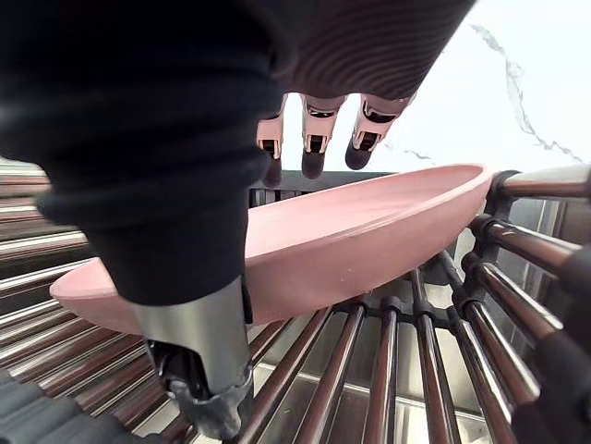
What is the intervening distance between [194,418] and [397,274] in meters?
0.08

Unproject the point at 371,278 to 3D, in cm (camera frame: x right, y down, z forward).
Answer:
(2.8, 1.5, 9.3)

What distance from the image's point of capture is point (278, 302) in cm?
8.3

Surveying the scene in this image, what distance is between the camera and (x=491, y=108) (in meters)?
0.33

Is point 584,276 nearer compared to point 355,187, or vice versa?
point 584,276

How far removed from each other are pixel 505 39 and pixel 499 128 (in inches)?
3.97

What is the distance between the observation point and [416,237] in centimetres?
8.8

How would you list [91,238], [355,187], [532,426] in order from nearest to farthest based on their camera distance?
[91,238]
[532,426]
[355,187]

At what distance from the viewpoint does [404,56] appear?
0.07m

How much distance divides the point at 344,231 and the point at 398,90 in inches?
1.89

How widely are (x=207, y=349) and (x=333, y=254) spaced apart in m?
0.04

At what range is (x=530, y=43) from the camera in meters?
0.31

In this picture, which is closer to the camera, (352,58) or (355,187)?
(352,58)

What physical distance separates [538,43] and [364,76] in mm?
387

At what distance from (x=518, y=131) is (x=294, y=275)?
38.0 cm

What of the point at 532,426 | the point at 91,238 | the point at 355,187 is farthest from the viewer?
the point at 355,187

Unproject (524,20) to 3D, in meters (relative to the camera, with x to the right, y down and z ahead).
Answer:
(0.270, -0.242, 0.308)

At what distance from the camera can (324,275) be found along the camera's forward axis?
0.08 m

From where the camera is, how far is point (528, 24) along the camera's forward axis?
1.009 feet

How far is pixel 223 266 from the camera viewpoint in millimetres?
61

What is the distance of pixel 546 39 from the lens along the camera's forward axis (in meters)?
0.30

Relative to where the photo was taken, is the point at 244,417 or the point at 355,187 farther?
the point at 355,187

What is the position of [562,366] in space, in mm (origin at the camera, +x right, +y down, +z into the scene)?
(69, 34, 69)
